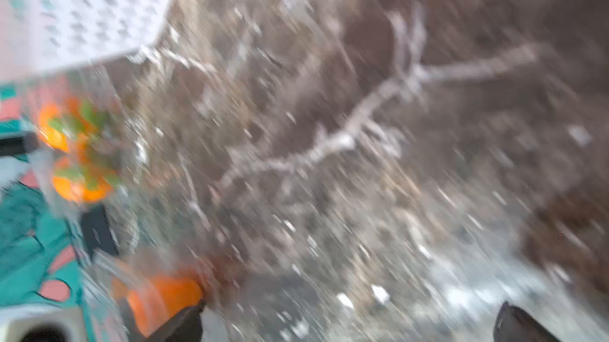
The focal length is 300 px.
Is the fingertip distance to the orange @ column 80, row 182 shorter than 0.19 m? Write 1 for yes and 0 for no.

0

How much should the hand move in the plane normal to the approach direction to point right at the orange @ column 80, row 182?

left by 0.309 m, then down by 0.092 m

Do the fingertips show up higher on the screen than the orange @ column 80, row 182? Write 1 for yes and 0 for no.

0

